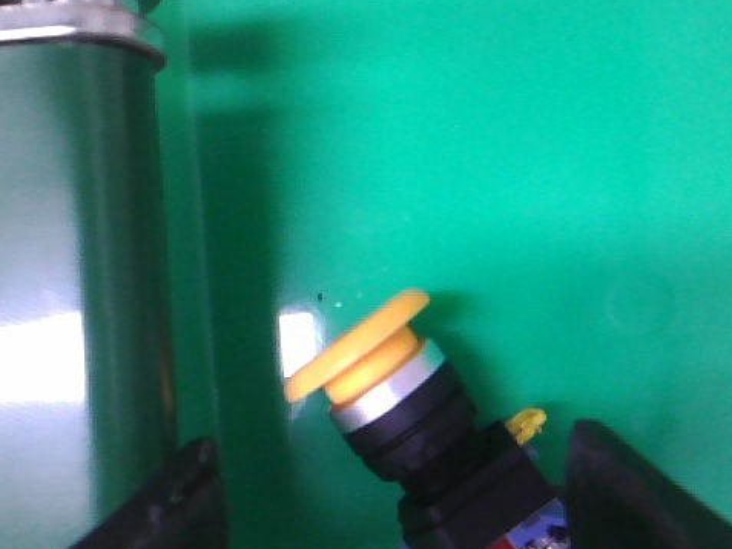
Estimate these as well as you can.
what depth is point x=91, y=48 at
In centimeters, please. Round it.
13
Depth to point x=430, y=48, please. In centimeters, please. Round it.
20
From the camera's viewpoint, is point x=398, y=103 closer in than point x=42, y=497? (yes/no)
no
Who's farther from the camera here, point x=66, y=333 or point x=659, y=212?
point x=659, y=212
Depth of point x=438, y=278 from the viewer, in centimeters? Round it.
19
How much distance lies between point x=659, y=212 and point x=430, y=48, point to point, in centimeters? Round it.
7
